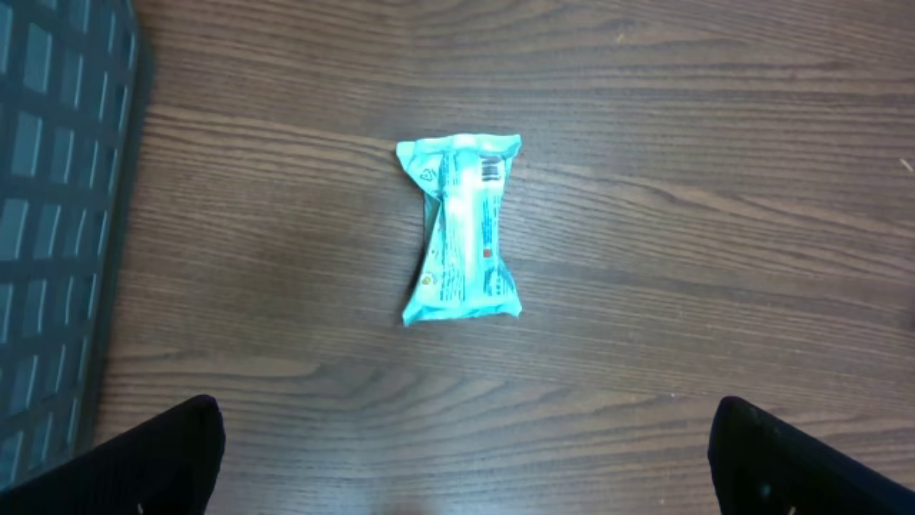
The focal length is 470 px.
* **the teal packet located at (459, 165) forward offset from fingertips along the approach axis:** 9 in.
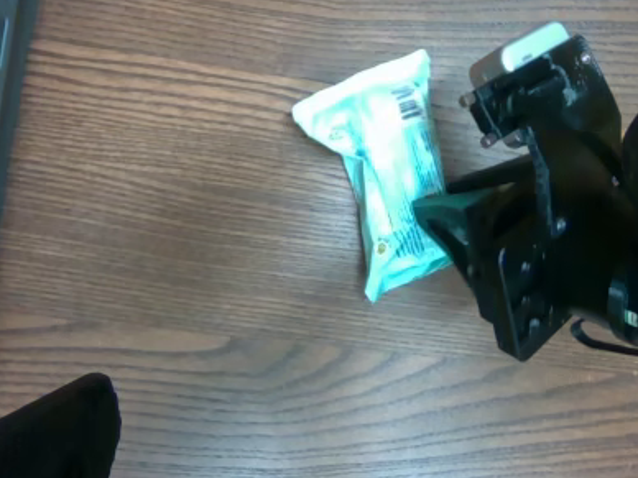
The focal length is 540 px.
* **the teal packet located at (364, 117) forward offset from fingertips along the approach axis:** 9 in.
